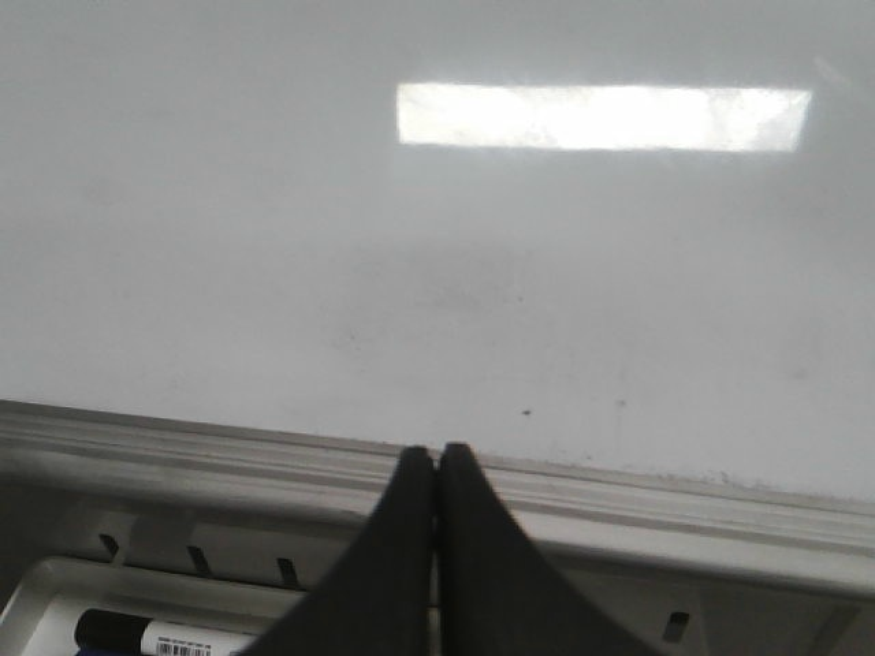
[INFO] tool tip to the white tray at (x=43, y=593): 250 mm
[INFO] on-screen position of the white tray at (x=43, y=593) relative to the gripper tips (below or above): below
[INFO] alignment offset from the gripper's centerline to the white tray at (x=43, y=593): left 166 mm, down 138 mm
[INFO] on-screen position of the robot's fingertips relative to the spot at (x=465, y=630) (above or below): above
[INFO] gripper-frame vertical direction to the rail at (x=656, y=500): down
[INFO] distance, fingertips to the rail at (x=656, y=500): 108 mm
